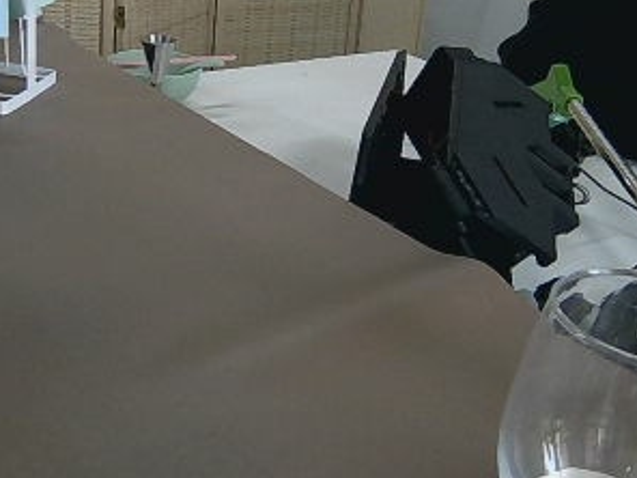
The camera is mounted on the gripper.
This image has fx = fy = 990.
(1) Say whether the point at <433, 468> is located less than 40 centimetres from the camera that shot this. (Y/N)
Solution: N.
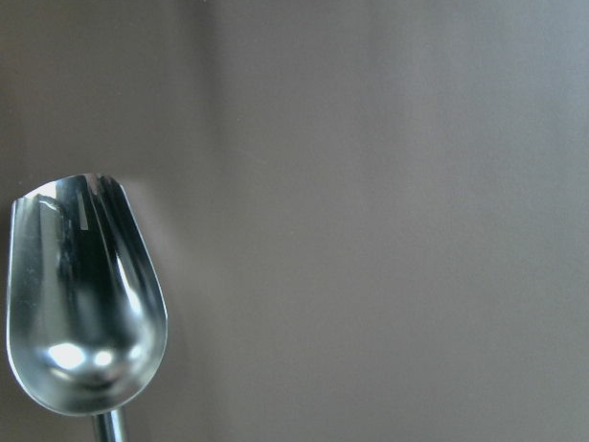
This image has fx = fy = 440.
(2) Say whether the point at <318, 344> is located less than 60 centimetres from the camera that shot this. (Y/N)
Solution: Y.
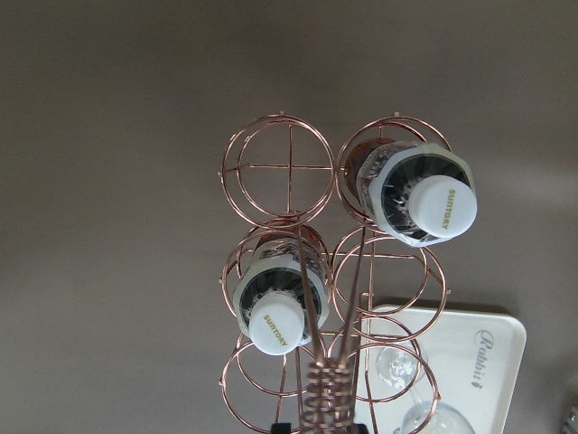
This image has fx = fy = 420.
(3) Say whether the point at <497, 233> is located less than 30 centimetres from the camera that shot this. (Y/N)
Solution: N.
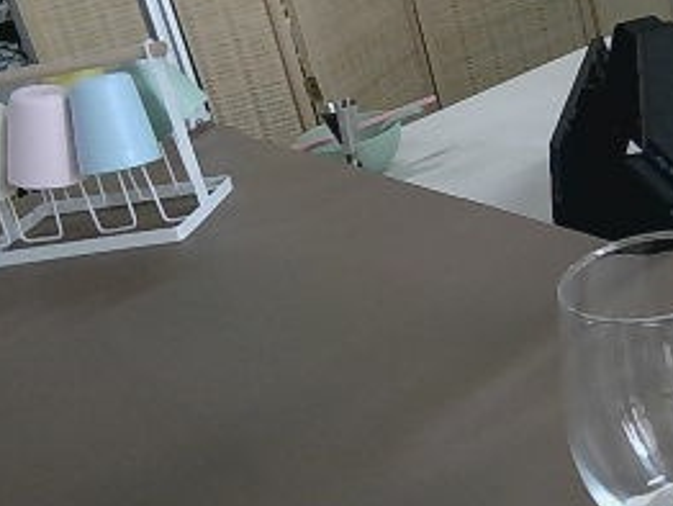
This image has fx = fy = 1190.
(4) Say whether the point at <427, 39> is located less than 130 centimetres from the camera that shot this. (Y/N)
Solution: N.
